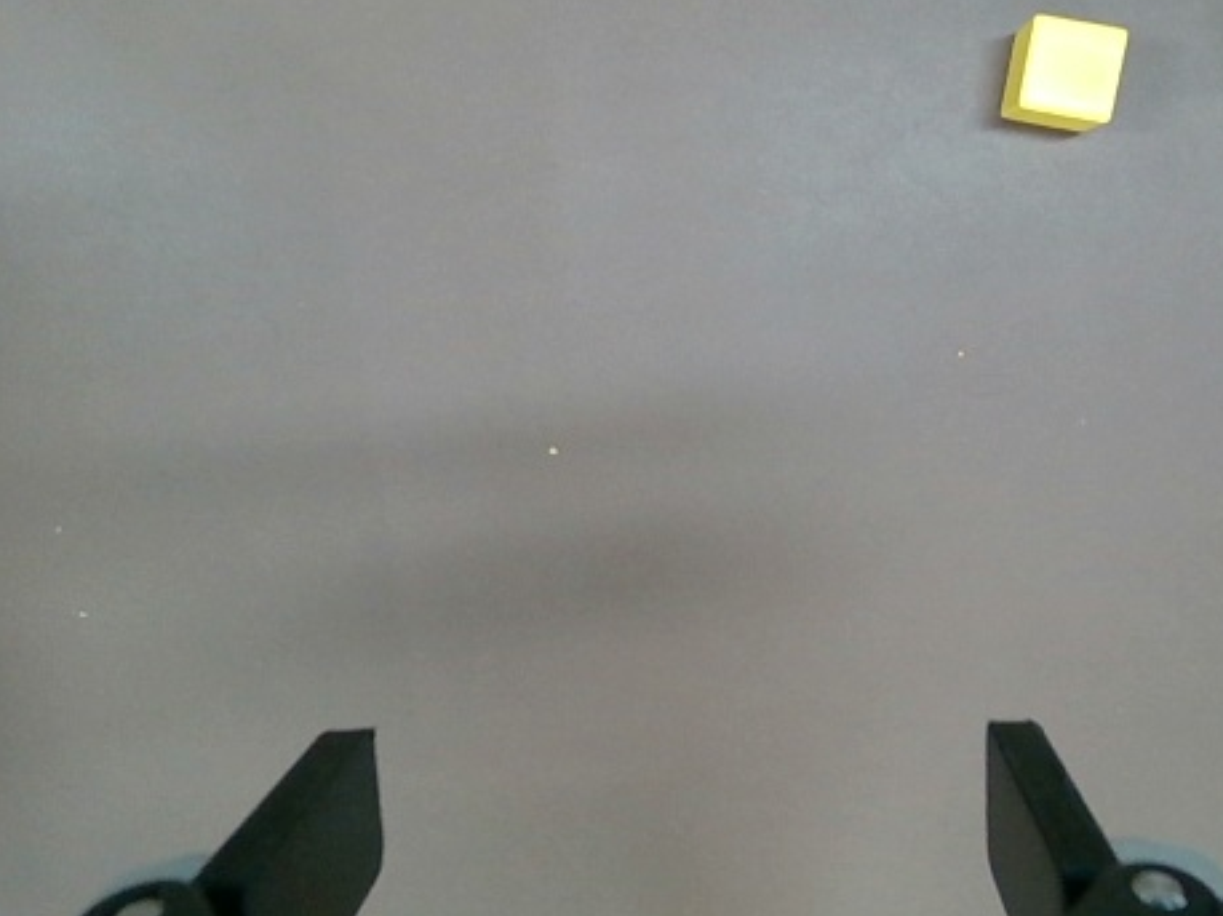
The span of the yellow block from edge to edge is 5.6 cm.
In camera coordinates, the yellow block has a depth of 52.8 cm.
